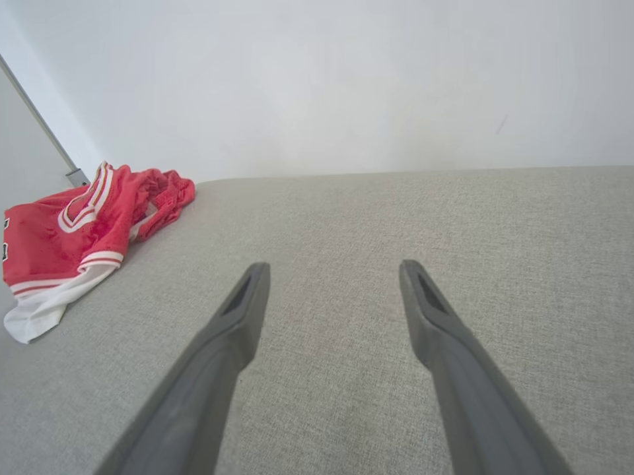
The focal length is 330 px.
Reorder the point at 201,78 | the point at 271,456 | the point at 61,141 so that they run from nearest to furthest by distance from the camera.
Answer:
the point at 271,456, the point at 201,78, the point at 61,141

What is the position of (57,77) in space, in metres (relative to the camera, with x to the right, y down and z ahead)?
(-0.732, -0.452, 0.985)

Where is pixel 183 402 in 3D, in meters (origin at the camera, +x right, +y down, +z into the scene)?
(-0.027, 0.033, 0.064)

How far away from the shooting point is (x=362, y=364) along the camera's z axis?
0.641 ft

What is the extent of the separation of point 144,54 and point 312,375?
0.842 meters

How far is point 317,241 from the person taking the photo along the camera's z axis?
12.54 inches

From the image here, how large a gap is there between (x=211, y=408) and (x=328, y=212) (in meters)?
0.307

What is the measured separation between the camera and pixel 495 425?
56 millimetres

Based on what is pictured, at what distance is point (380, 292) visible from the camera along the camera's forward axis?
0.778ft

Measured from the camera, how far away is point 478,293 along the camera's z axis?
0.684 ft

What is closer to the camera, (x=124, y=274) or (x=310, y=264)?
(x=310, y=264)

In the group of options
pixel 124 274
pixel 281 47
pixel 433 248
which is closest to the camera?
pixel 433 248

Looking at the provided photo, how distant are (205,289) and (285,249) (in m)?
0.083

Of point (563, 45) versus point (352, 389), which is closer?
point (352, 389)

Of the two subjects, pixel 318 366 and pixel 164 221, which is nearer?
pixel 318 366

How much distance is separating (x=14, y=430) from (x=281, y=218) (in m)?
0.305

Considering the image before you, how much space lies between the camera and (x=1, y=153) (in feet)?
2.937

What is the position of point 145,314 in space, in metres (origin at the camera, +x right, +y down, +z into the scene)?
(-0.160, 0.073, 0.312)

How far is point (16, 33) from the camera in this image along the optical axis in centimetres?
92.9

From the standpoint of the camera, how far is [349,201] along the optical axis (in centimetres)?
37.8

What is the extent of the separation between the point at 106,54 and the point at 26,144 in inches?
14.15

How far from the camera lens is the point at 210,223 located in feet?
1.432

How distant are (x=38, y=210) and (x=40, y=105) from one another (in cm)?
71.7
